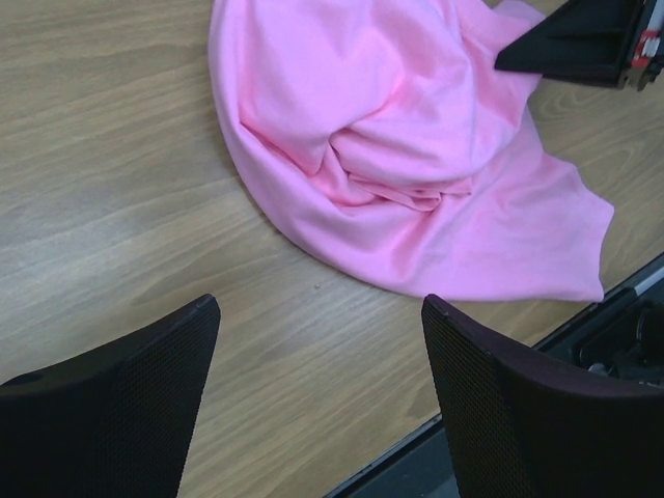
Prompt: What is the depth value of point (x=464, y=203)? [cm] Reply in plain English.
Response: It's 31.6 cm away.

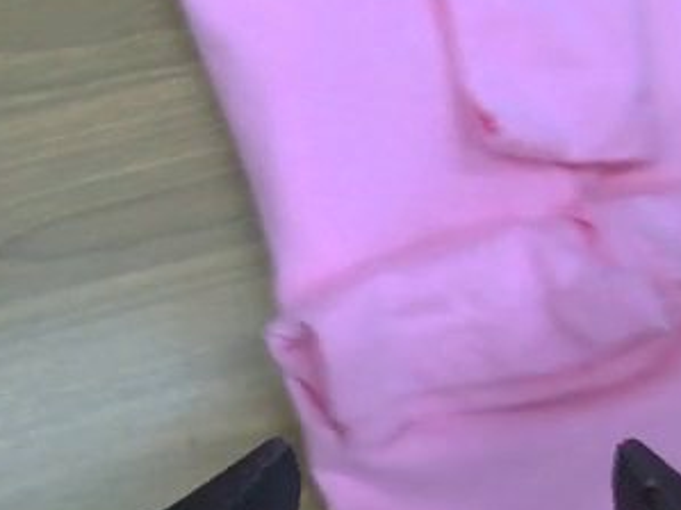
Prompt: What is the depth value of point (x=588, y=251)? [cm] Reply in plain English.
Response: It's 26.0 cm away.

